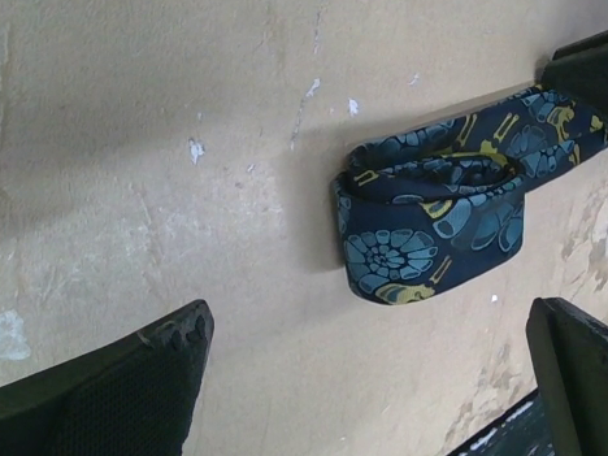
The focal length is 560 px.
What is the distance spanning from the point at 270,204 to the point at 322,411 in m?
0.112

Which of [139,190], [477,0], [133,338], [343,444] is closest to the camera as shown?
[133,338]

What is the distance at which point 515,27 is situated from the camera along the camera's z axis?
11.08 inches

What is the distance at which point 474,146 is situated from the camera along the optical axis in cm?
27.1

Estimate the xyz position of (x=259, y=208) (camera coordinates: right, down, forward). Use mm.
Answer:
(-17, -8, 230)

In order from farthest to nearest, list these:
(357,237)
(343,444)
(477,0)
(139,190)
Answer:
(343,444) → (477,0) → (357,237) → (139,190)

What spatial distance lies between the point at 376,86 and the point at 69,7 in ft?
0.393

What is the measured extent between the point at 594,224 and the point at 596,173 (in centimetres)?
3.9

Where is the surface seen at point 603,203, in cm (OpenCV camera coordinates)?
(22.0, -1.8, 38.0)

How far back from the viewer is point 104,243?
0.203 metres

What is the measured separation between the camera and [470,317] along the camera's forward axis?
325mm

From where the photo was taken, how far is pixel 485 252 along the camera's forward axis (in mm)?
231

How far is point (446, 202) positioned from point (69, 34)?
0.447 feet

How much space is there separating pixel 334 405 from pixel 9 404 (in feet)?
0.689

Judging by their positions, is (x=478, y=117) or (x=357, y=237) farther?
(x=478, y=117)

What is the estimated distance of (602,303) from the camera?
41.7 cm

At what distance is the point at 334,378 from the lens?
0.909 ft

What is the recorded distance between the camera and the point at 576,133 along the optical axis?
31.5 centimetres

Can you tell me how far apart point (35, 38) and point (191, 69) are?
4.6cm

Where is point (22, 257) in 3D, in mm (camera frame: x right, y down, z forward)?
(-85, 9, 191)

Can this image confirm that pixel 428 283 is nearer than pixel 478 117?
Yes

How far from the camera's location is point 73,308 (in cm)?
20.3

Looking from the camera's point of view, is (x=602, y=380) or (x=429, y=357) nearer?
(x=602, y=380)
